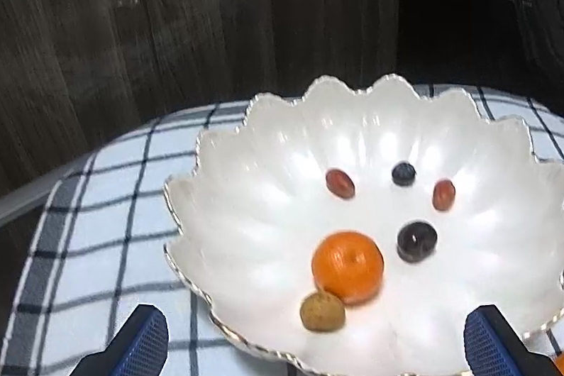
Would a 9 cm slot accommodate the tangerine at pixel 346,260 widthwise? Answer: yes
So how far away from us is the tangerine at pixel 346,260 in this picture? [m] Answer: 0.270 m
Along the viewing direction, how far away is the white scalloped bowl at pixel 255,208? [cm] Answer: 34.4 cm
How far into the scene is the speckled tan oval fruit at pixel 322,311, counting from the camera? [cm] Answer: 25.7 cm
